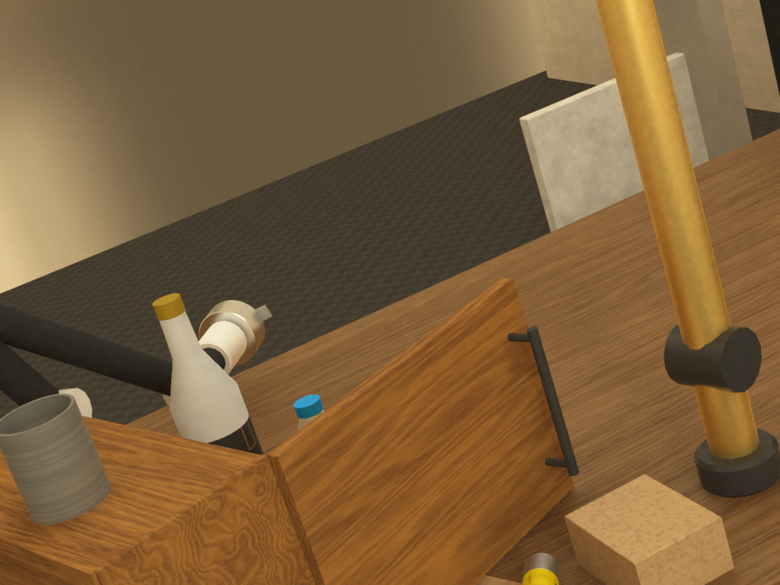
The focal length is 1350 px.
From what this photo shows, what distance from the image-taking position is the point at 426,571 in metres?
1.230

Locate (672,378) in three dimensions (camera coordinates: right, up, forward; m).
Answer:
(0.270, -0.082, 1.289)

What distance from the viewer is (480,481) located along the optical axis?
4.212ft

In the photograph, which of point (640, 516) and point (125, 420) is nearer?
point (640, 516)

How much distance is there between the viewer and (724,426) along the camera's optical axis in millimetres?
1277

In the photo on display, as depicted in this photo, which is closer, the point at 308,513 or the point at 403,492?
the point at 308,513

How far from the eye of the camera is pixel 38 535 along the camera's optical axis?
3.595ft

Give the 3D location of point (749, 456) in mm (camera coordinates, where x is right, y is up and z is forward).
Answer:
(342, -156, 1283)

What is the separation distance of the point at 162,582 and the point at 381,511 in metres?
0.224

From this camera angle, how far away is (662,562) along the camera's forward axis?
1.152 meters

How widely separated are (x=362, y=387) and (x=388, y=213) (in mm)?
3701

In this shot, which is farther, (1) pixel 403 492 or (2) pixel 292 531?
(1) pixel 403 492

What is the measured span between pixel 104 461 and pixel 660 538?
0.492 metres

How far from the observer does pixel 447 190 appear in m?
4.911

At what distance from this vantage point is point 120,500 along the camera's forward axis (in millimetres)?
1109

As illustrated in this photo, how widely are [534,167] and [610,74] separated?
1872mm

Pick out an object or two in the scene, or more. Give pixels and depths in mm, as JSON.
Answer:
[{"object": "box", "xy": [649, 537], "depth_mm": 1172}]

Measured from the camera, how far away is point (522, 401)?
1.329 meters
